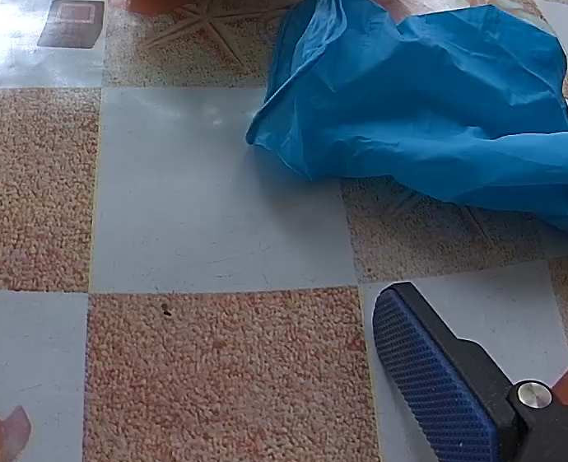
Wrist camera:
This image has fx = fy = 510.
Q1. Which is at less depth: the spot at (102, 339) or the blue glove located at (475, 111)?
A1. The spot at (102, 339).

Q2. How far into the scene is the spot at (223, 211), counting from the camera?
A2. 5.1 in.

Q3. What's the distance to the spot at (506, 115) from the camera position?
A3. 6.0 in.

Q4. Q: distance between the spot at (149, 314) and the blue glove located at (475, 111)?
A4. 4.4 in.

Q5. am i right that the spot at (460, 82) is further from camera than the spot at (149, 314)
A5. Yes.

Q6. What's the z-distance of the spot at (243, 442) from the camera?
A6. 4.2 in.

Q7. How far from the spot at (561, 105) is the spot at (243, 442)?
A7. 5.7 in.

